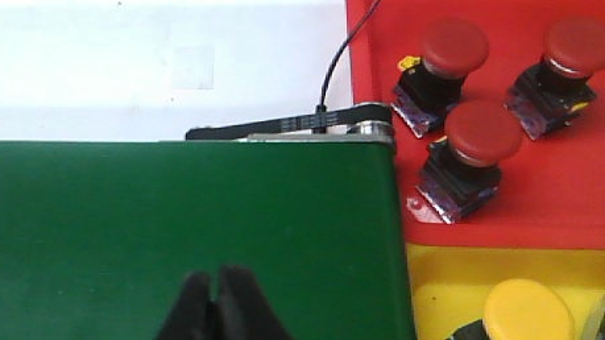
Suppose a haze effect is added that grows stronger toward the bottom of the picture; which of the red cap seen at (483,132) or the yellow button seen at (529,324) looks hazier?
Options: the red cap | the yellow button
the yellow button

Suppose the image is cut in two down the middle and only the left piece is saved. Is the red cap seen at (483,132) in the saved piece?
Options: no | yes
no

